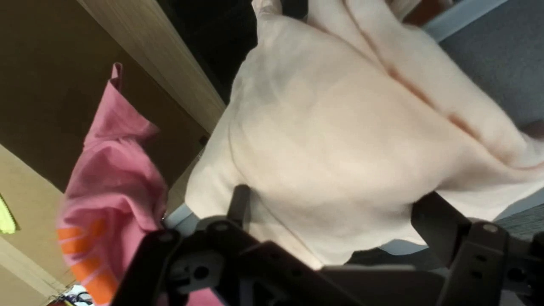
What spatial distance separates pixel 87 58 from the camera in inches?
18.29

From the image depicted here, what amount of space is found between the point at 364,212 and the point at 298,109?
0.180ft

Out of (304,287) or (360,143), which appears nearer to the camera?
(304,287)

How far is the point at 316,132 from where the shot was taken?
130 millimetres

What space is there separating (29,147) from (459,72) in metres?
0.397

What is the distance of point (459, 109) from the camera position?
0.113 metres

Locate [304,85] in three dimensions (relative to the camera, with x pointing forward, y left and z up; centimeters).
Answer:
(13.2, -1.3, 3.0)

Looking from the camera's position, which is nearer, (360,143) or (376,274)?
(376,274)

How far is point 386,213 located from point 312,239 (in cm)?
3.8

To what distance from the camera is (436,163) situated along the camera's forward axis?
11.9cm

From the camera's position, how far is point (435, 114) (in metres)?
0.113

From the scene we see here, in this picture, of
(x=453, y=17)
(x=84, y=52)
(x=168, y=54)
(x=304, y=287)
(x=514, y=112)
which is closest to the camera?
(x=304, y=287)

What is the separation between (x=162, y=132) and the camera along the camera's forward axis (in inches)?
19.86

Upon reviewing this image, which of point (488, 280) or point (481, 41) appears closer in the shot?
point (488, 280)

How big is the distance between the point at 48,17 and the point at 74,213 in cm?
40.3

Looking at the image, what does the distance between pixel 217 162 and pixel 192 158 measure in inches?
15.25

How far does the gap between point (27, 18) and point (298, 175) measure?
48.2 centimetres

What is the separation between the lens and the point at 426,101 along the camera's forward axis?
0.115m

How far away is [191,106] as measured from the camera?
56.8 cm

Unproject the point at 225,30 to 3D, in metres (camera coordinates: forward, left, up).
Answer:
(1.210, 0.182, 0.484)

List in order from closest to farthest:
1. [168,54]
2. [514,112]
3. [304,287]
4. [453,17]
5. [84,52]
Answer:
1. [304,287]
2. [453,17]
3. [514,112]
4. [84,52]
5. [168,54]

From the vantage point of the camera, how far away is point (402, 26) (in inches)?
4.45

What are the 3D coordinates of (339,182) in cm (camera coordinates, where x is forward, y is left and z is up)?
(13.2, -2.8, -1.2)
